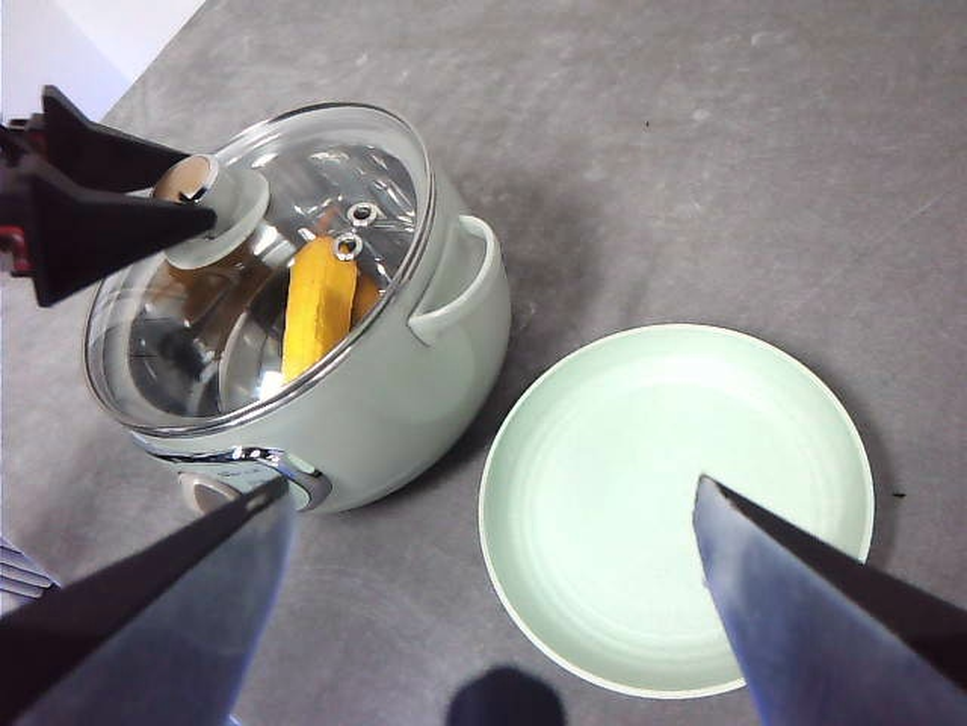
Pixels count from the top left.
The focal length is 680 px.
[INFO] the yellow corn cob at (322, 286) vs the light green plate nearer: the light green plate
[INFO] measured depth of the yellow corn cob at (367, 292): 48.5 cm
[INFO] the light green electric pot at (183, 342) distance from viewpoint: 44.4 cm
